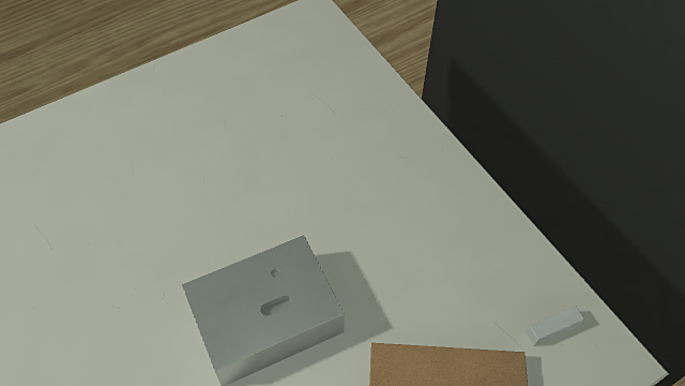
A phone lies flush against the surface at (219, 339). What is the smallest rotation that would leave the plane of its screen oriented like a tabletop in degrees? 0 degrees.
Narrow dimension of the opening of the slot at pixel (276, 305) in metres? 0.012 meters.
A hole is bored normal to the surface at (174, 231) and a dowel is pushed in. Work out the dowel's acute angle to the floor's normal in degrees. 0 degrees.
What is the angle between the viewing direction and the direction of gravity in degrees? 33 degrees.
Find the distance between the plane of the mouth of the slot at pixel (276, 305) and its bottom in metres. 0.008 meters.
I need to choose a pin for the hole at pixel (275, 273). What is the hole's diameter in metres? 0.009 meters.
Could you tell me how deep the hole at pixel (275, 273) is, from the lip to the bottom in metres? 0.003 meters.
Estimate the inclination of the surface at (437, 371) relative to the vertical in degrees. 90 degrees.
